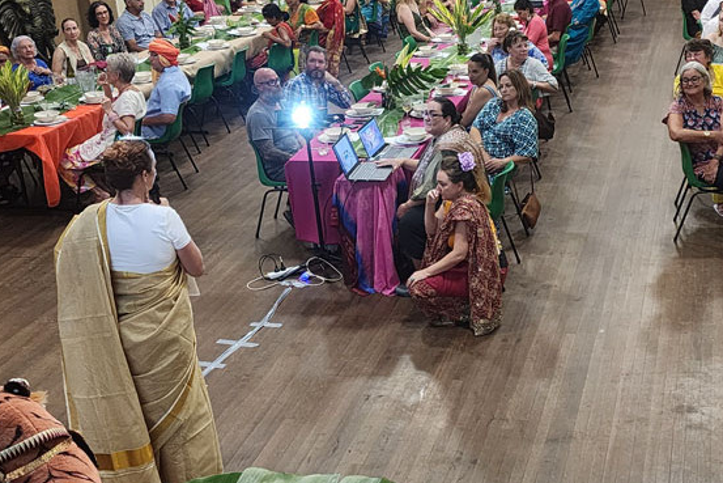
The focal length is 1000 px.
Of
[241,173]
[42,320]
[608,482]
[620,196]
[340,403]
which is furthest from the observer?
[241,173]

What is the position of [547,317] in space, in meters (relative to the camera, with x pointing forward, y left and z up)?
(5.24, -0.98, -0.40)

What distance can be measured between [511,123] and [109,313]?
3.43m

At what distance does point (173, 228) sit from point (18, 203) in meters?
4.88

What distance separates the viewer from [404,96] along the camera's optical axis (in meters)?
6.80

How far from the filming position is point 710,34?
772 cm

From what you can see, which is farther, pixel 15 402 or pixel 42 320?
pixel 42 320

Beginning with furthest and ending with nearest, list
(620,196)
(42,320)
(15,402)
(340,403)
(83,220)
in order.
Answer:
(620,196) > (42,320) > (340,403) > (83,220) > (15,402)

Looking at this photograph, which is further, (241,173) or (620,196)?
(241,173)

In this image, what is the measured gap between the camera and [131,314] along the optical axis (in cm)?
327

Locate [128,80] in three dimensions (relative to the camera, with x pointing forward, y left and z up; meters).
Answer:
(6.90, 1.55, 1.08)

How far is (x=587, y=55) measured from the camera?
1076 cm

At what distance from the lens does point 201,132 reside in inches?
362

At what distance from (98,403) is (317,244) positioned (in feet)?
9.68

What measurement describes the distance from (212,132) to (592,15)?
155 inches

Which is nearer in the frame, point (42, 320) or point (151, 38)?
point (42, 320)

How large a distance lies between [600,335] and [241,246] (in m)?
2.59

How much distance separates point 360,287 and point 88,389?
2.61m

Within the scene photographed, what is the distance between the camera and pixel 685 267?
566cm

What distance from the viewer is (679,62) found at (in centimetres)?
1060

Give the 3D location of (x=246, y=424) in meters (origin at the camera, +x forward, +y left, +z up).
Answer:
(4.52, 0.51, -0.81)

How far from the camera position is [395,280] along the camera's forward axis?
5.69m

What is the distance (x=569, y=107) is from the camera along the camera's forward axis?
30.2 feet
